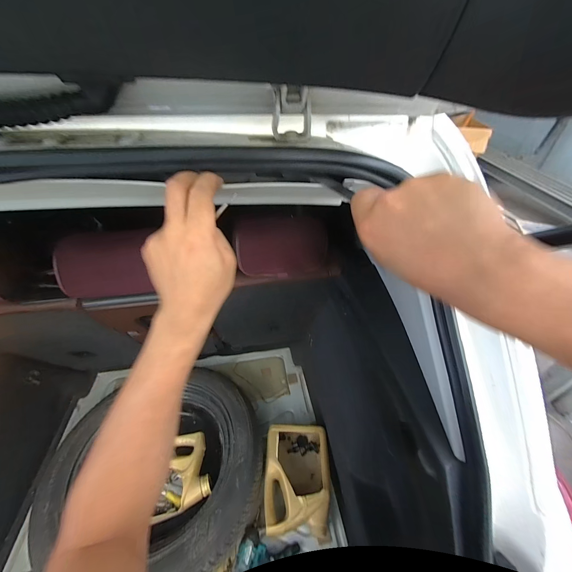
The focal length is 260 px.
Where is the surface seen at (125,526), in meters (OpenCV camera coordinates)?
(-0.145, 0.218, 0.239)

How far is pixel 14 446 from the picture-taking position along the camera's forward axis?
0.87 metres

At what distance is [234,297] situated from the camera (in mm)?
995

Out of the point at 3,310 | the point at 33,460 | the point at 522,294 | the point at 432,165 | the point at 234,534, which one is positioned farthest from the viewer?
the point at 33,460

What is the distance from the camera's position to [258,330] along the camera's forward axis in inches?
42.84

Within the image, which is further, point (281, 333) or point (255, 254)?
point (281, 333)

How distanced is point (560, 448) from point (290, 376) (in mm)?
1583

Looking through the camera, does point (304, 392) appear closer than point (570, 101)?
No

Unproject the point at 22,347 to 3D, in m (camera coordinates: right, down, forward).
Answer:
(-0.887, 0.208, 0.883)

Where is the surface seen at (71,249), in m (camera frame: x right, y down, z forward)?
(-0.486, -0.083, 0.594)

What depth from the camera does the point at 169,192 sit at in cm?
22.6

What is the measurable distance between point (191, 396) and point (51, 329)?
1.874 ft

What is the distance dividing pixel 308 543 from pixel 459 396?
773mm

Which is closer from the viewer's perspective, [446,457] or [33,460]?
[446,457]

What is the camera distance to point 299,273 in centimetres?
68.7

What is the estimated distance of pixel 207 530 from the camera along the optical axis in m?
0.70

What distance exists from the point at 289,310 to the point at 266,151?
2.598 ft

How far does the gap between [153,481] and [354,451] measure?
61.3 centimetres

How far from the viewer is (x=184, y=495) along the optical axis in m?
0.77

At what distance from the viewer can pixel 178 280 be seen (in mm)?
234

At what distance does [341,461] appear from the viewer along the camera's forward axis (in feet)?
2.67

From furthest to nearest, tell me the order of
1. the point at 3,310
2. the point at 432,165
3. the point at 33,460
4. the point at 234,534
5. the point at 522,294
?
the point at 33,460 → the point at 234,534 → the point at 3,310 → the point at 432,165 → the point at 522,294

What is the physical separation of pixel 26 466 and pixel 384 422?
1202mm
